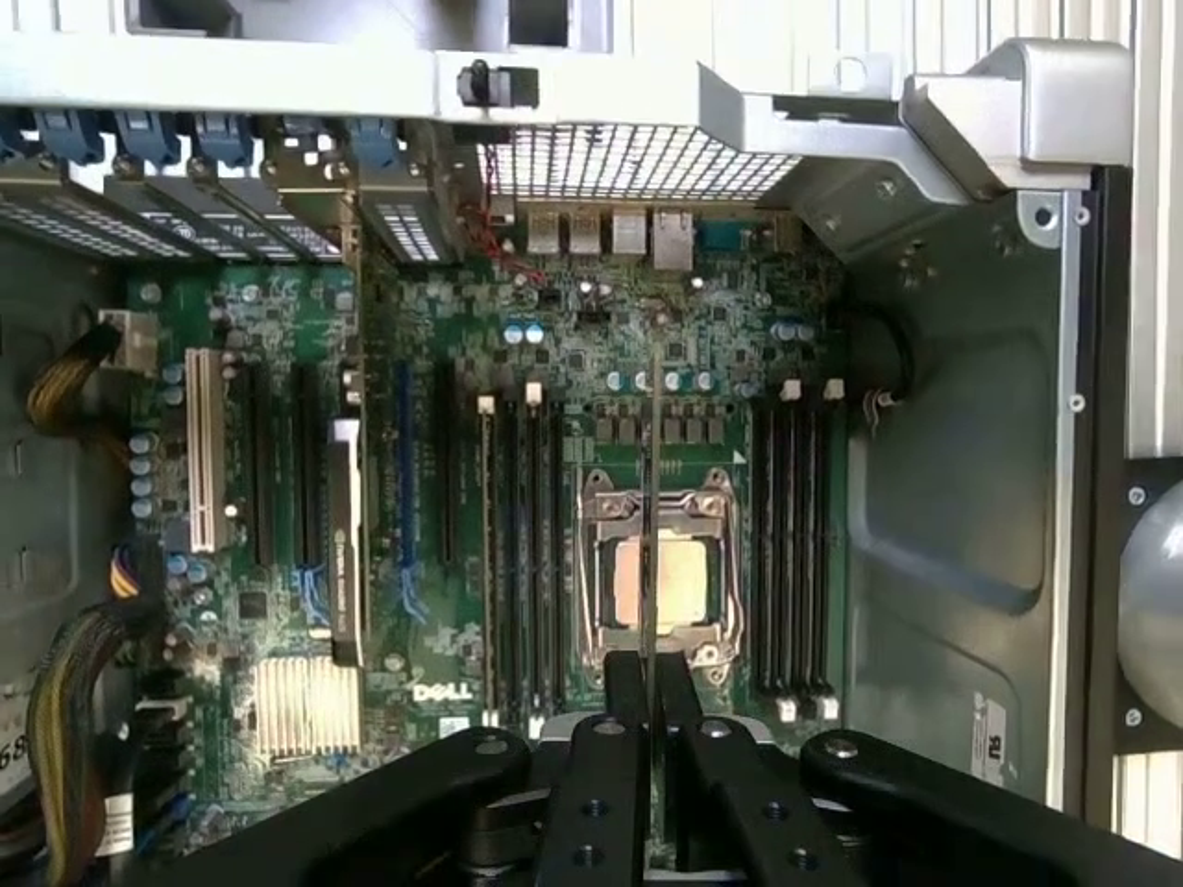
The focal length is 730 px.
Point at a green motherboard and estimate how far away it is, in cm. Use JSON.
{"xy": [494, 387], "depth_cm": 32.7}
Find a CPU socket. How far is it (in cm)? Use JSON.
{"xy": [699, 614], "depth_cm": 33.3}
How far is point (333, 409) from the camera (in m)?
0.319
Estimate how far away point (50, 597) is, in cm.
27.0
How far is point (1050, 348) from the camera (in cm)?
19.8
